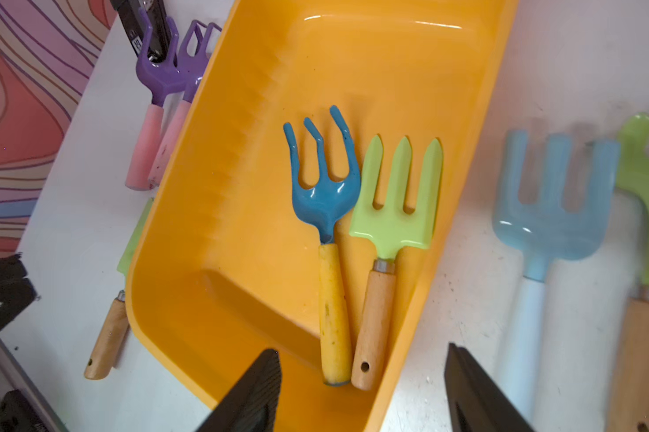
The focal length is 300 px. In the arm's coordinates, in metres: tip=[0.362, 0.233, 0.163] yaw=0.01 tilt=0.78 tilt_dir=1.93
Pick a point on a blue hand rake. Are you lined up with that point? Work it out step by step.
Blue hand rake: pixel (553, 234)
Going straight down, the gripper lands at: (414, 328)
Error right in the image ~ 0.085 m
Error up in the image ~ 0.052 m
Image right, in the arm's axes = (cos(yaw), sin(yaw)) = (cos(0.01), sin(0.01)) = (1.000, 0.010)
Image up, in the arm's axes = (-sin(yaw), cos(yaw)) = (-0.010, 1.000)
Move = error right * image right + error up * image up = 0.085 * (1.000, 0.010) + 0.052 * (-0.010, 1.000) = (0.084, 0.053) m
New position = tip + move = (0.362, 0.233) + (0.084, 0.053) = (0.446, 0.286) m
Length of the move = sqrt(0.084**2 + 0.053**2) = 0.099 m
Lined up (within 0.02 m)? 0.099 >= 0.02, so no
